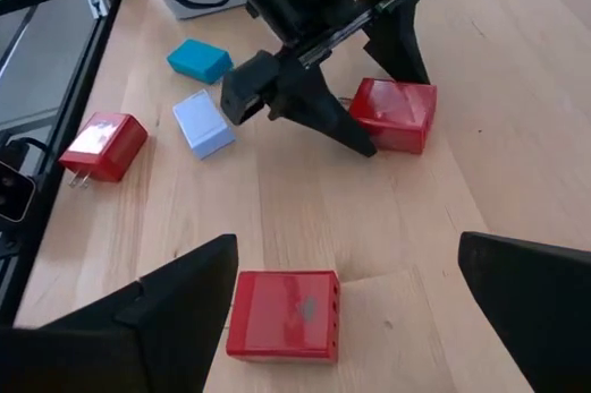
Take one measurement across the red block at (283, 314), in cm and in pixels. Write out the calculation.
True size ≈ 4.5 cm
Endpoints: (283, 272), (283, 360)
Apparent size = 360 - 272 = 88 px
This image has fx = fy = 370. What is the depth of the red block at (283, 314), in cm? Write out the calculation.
Distance = focal length × true size / apparent size = 370 × 4.5 / 88 = 18.9 cm
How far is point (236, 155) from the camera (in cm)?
30.2
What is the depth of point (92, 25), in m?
0.494
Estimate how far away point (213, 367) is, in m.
0.213
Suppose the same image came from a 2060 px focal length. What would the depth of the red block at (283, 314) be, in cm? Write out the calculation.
Distance = focal length × true size / apparent size = 2060 × 4.5 / 88 = 105.3 cm
